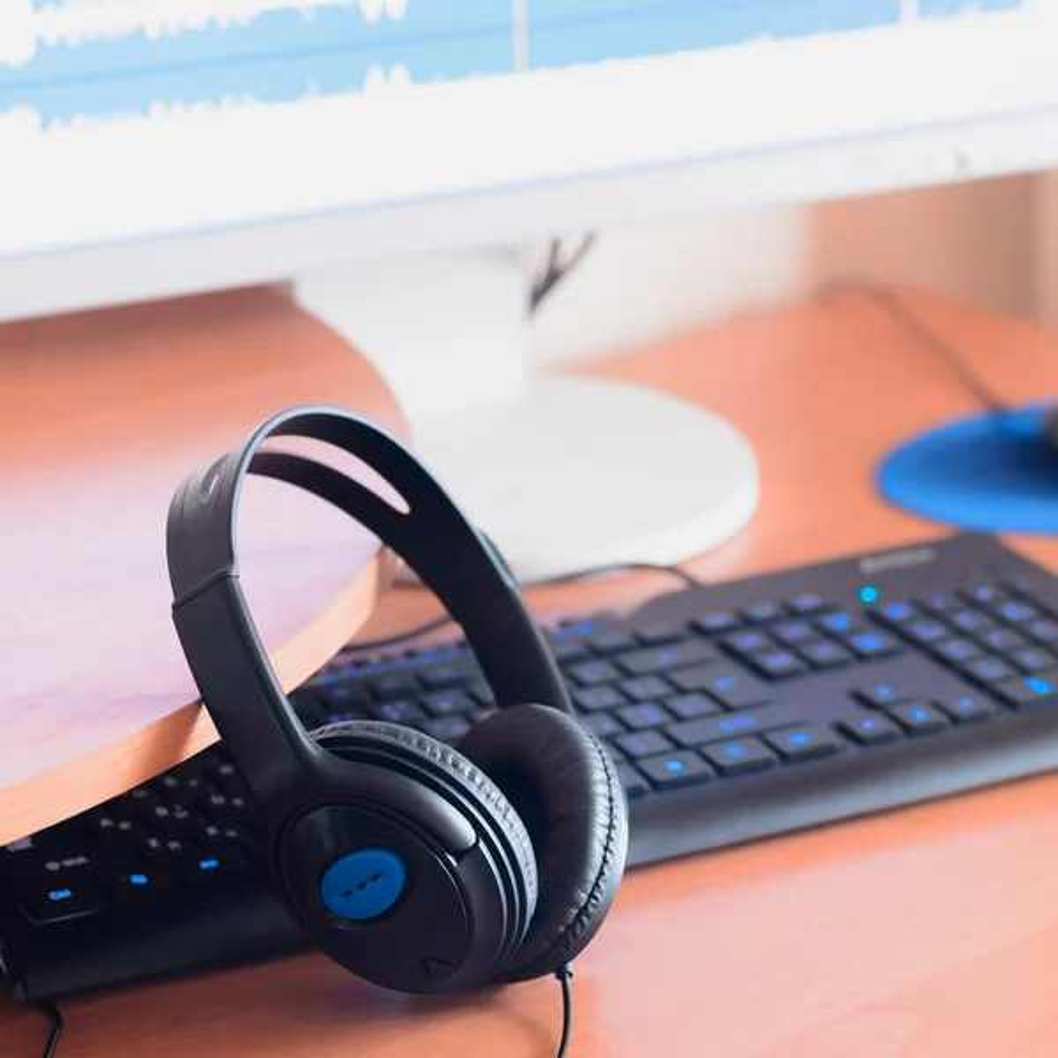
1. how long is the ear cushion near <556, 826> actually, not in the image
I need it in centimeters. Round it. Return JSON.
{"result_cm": 8}
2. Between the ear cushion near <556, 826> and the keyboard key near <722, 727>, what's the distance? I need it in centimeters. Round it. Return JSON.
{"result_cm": 13}
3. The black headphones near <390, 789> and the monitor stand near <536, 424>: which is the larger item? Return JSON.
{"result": "monitor stand"}
